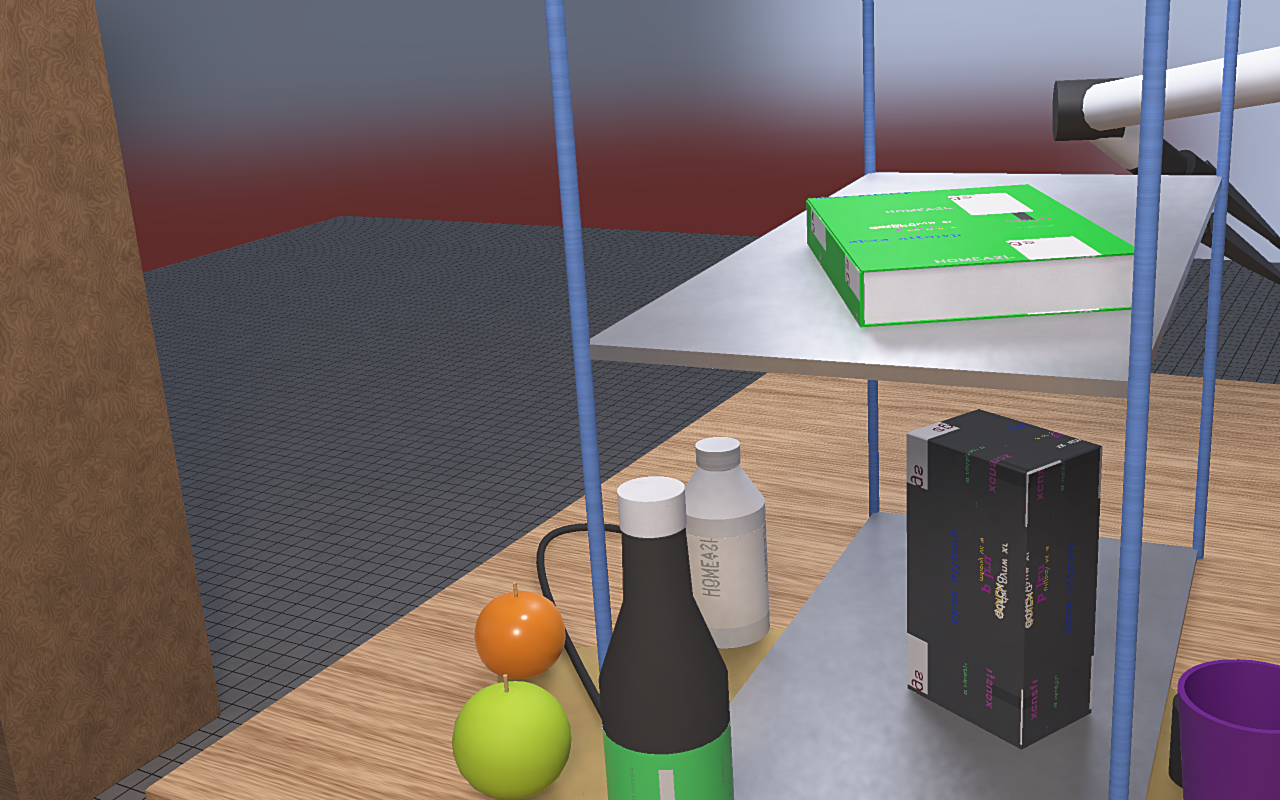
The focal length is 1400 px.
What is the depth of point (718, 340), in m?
0.64
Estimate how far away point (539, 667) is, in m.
0.91
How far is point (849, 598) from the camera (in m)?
1.00
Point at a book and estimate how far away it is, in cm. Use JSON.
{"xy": [966, 256], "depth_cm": 65.5}
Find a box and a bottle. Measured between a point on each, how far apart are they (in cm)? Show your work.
Box: at (1002, 572), depth ~ 78.2 cm
Bottle: at (727, 545), depth ~ 93.0 cm
Offset in the image plane ~ 14.4 cm
Depth offset = 93.0 - 78.2 = 14.8 cm
Total distance = sqrt(offset in the image plane**2 + depth offset**2) = sqrt(14.4**2 + 14.8**2) = 20.6 cm
